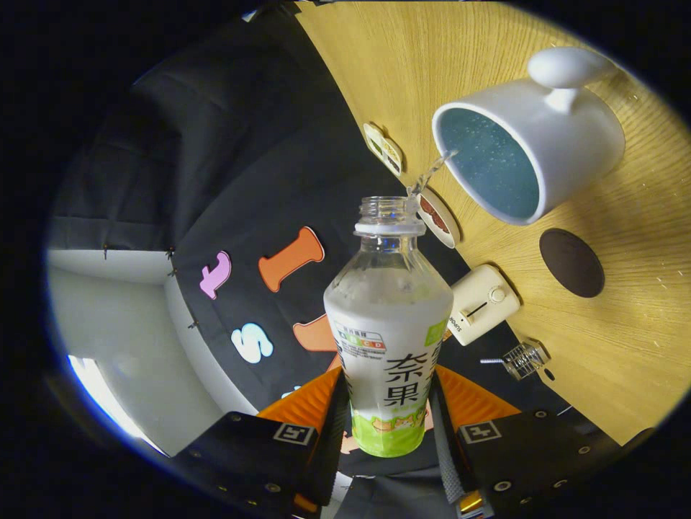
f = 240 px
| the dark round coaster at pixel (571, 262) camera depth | 157 mm |
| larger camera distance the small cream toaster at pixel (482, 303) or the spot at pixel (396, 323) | the small cream toaster at pixel (482, 303) |
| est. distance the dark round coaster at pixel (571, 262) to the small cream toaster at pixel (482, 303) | 235 mm |
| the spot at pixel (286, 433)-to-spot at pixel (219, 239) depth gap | 1027 mm |
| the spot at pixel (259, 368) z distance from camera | 954 mm |
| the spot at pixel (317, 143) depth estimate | 912 mm |
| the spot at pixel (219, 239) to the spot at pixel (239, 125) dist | 650 mm |
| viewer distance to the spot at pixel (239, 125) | 839 mm |
